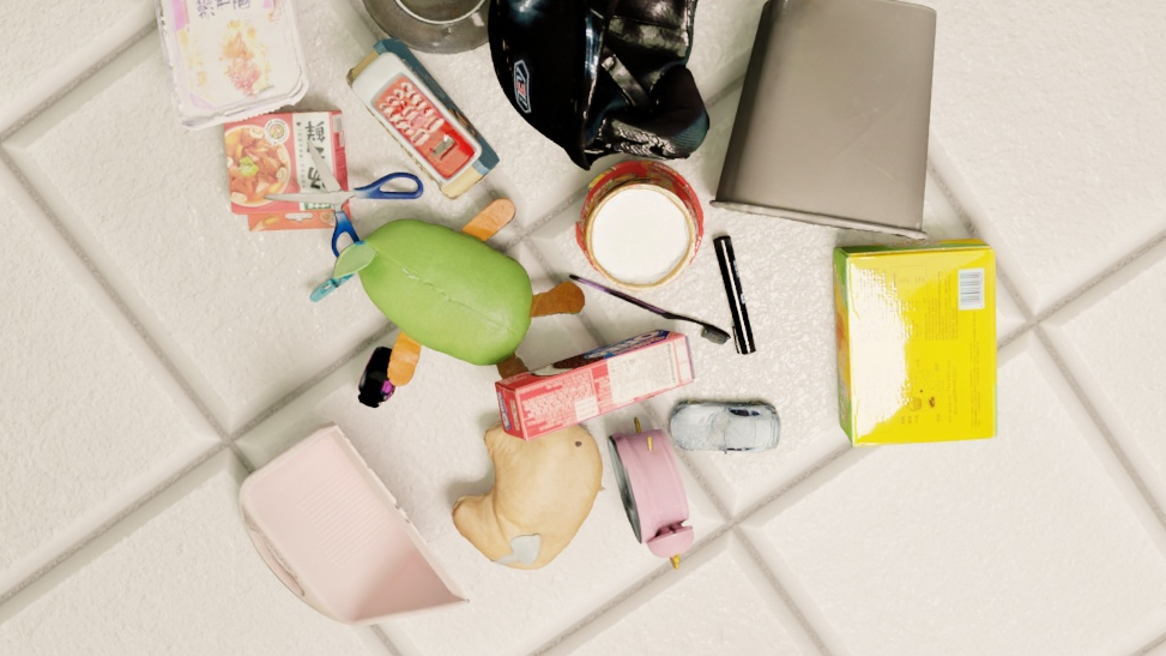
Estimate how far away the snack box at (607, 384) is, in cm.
113.1
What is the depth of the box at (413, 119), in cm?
112.0
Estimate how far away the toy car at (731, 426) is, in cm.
119.9
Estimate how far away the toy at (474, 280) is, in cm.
114.6
